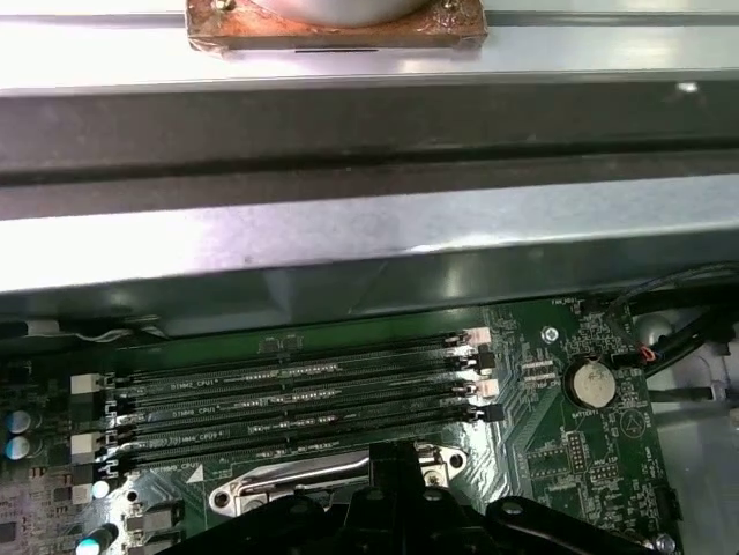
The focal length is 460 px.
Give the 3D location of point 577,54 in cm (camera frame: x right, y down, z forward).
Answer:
(12.3, -13.2, 26.4)

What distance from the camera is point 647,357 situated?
0.190 m

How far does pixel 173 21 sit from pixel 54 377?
0.589 feet

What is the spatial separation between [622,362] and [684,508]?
3.08 inches

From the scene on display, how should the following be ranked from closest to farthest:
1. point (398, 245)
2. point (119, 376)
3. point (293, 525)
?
point (398, 245) → point (293, 525) → point (119, 376)

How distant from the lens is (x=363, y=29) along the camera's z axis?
0.785 feet

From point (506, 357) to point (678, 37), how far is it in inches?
9.28

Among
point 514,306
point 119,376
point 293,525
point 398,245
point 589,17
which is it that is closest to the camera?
point 398,245

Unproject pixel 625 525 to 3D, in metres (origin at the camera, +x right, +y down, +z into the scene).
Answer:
(0.111, 0.105, 0.195)

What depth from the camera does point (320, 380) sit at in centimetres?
18.6

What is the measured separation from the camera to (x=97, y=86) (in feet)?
0.718

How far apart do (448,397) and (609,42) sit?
0.233 metres

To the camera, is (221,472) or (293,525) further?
(221,472)

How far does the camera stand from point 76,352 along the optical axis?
0.176m

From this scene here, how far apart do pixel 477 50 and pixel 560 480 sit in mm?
224

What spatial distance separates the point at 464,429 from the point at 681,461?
0.117 metres

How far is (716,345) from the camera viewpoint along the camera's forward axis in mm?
236

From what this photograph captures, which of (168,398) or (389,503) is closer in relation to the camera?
(389,503)

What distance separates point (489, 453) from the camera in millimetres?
192

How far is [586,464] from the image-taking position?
7.78 inches

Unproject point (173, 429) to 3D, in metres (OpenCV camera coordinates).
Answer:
(-0.074, 0.056, 0.175)

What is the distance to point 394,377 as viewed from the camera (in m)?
0.191
